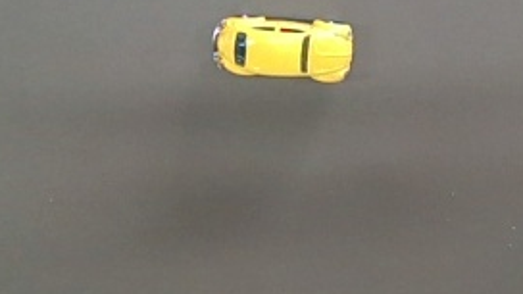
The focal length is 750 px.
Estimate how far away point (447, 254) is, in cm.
63.8
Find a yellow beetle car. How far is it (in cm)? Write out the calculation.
Position in the image: (254, 47)
Endpoints: (213, 43), (353, 53)
Apparent size = sqrt((353 - 213)^2 + (53 - 43)^2) = 140 px
Actual size ≈ 10.9 cm
Distance = focal length * actual size / apparent size = 750 * 10.9 / 140 = 58.4 cm
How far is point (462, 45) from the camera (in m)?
0.601
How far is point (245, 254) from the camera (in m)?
0.640
